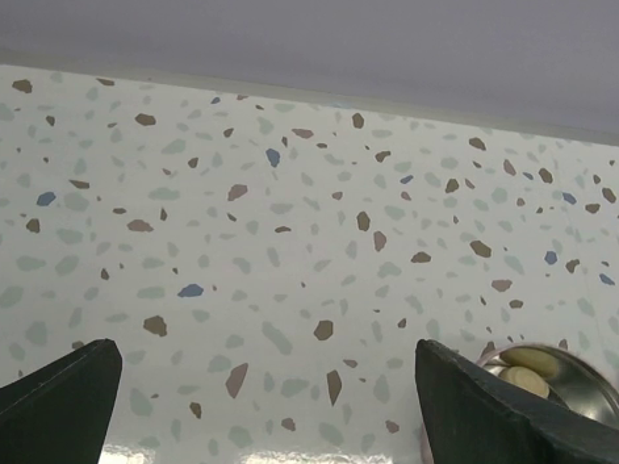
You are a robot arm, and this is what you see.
Question: What is the distance between the camera and the spot at pixel [479, 8]? Give it in cm. Round it. Digits only.
Answer: 47

Question: Give the 3D distance separating the spot at pixel [557, 155] and the spot at pixel [564, 322]. Give it in cm. Round it. Digits only.
Answer: 20

Question: Of the spot at pixel [557, 155] and the spot at pixel [585, 302], which has the smaller depth?
Answer: spot at pixel [585, 302]

Question: In the actual world, the spot at pixel [501, 370] is how far from the spot at pixel [522, 54]? Give it in cm. Round it. Digits only.
Answer: 31

Question: How much more distant than the spot at pixel [501, 370] is the spot at pixel [522, 54]? Give it in cm. Round it. Digits only.
Answer: 11

Question: Guess how far the spot at pixel [402, 153] is from the lens. Give it in cm. Round it. Digits only.
Answer: 52

